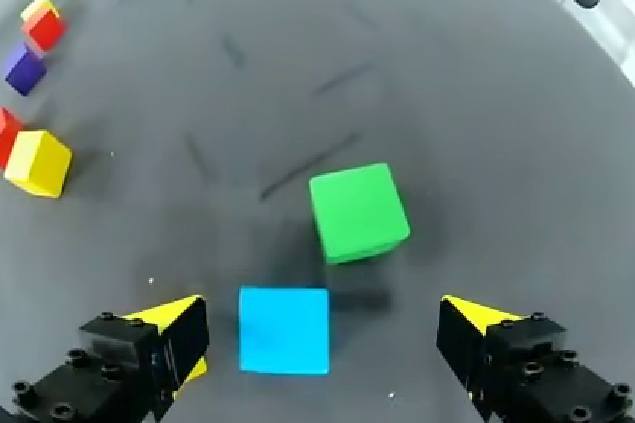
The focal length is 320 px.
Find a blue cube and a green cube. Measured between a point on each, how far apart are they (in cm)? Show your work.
Blue cube: pixel (285, 335), depth ≈ 9.6 cm
Green cube: pixel (360, 215), depth ≈ 11.1 cm
Offset in the image plane ≈ 4.6 cm
Depth offset = 11.1 - 9.6 = 1.5 cm
Total distance = sqrt(offset in the image plane^2 + depth offset^2) = sqrt(4.6^2 + 1.5^2) = 4.8 cm
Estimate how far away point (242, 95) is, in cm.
16.3
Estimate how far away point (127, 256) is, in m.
0.131
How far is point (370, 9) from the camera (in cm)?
19.0
